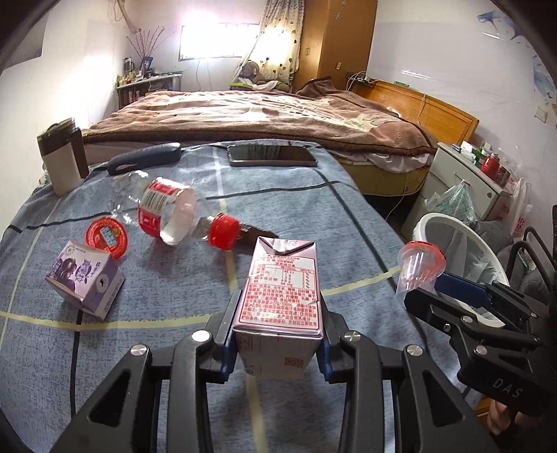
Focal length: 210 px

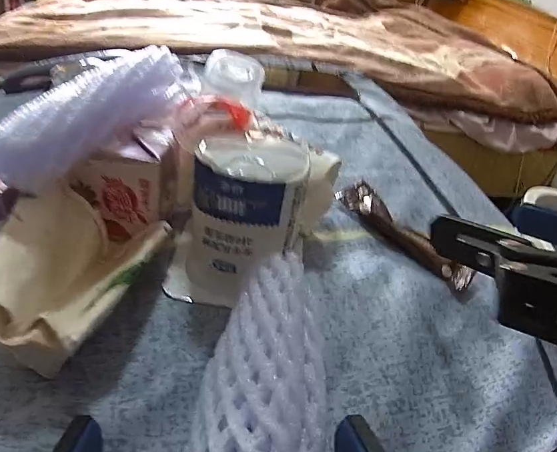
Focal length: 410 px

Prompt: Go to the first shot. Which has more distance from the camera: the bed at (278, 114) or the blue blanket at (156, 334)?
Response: The bed

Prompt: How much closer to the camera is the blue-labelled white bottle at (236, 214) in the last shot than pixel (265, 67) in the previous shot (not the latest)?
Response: 185.3 centimetres

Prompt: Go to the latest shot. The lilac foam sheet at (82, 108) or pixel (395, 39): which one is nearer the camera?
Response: The lilac foam sheet at (82, 108)

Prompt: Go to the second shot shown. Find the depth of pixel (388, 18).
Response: 176.2 centimetres

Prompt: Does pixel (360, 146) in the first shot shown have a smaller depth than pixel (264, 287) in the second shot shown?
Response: No

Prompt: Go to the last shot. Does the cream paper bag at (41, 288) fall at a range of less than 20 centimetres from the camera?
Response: Yes

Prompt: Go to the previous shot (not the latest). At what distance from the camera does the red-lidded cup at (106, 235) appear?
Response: 16.3 centimetres

